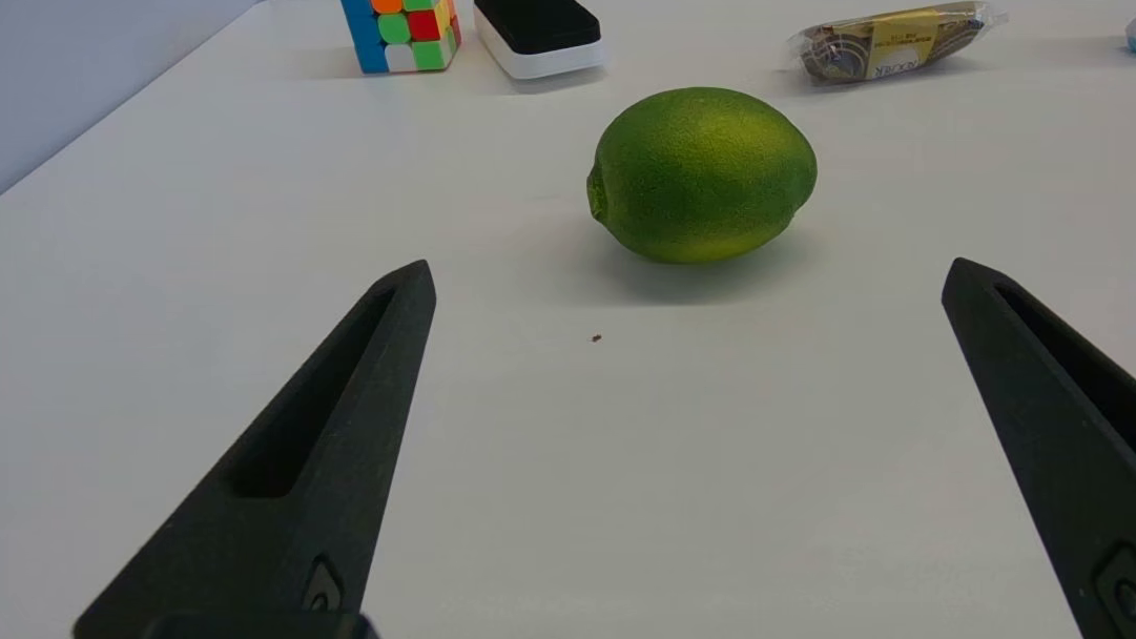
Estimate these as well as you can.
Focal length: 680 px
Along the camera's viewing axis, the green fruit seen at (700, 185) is 9in out.
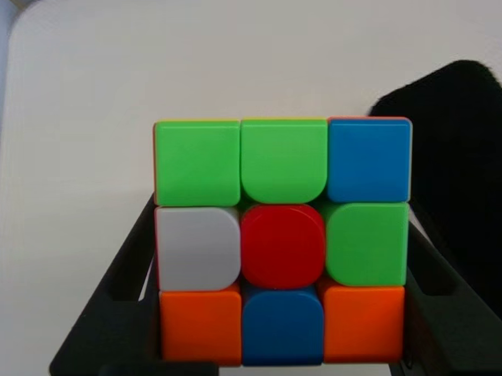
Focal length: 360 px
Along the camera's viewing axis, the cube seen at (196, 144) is 3in out.
